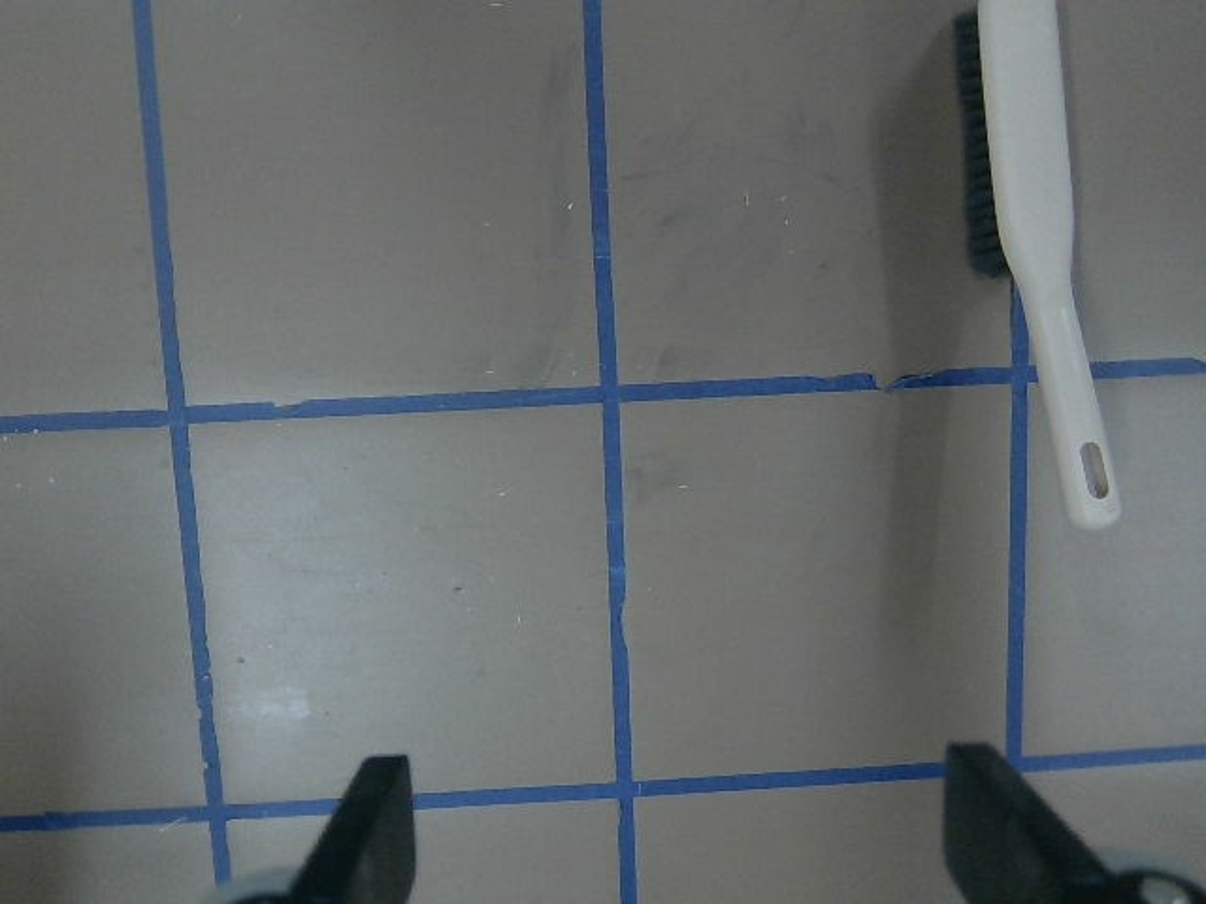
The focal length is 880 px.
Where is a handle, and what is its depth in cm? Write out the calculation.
Position in the image: (1065, 381)
Edges: (1045, 285), (1098, 528)
Apparent size = √((1098 − 1045)² + (528 − 285)²) = 249 px
Physical size ≈ 12.4 cm
Depth = focal length × physical size ÷ apparent size = 880 × 12.4 ÷ 249 = 43.8 cm
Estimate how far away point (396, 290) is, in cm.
48.9
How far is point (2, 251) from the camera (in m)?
0.479
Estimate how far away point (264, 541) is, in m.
0.502
